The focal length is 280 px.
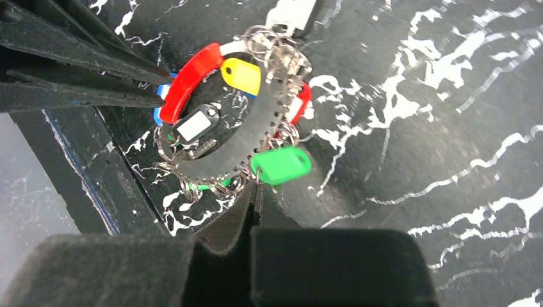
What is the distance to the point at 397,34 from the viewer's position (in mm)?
179

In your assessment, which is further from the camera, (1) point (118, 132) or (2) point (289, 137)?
(1) point (118, 132)

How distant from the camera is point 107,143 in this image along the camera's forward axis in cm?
29.5

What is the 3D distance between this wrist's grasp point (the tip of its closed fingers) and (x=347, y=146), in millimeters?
87

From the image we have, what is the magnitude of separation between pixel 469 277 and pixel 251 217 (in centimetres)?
18.3

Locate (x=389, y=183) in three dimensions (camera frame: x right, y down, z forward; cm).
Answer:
(8.4, 2.0, 19.8)

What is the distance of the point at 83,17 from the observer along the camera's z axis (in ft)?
0.549

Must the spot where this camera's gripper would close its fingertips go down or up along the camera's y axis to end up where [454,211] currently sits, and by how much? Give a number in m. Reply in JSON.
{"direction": "down", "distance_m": 0.020}

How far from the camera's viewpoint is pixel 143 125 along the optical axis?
0.885 ft

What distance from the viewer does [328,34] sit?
0.637 ft

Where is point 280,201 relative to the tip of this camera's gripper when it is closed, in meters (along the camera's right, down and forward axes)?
(0.015, 0.020, 0.082)

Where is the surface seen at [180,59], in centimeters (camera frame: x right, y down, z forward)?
(-7.9, -8.4, 24.1)

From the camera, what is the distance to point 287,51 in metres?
0.197

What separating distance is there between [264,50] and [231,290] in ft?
0.581

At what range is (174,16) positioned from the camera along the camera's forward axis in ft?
0.772

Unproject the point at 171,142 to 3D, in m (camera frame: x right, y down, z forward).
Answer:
(-0.090, -0.012, 0.250)

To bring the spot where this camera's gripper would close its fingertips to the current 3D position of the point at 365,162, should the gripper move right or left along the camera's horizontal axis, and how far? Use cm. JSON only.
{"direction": "right", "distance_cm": 7.6}

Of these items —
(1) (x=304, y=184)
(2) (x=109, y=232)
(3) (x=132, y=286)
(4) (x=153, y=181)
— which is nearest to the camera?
(3) (x=132, y=286)

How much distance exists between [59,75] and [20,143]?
272 mm

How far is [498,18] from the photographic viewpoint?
0.159m

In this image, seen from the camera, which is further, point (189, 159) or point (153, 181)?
point (153, 181)

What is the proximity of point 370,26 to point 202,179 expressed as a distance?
0.172 meters

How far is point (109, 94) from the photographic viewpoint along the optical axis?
0.166 metres

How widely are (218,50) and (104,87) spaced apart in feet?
0.270

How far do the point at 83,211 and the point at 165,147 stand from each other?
0.166 meters

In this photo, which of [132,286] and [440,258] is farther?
[440,258]

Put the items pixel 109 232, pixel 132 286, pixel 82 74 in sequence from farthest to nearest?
pixel 109 232 → pixel 82 74 → pixel 132 286
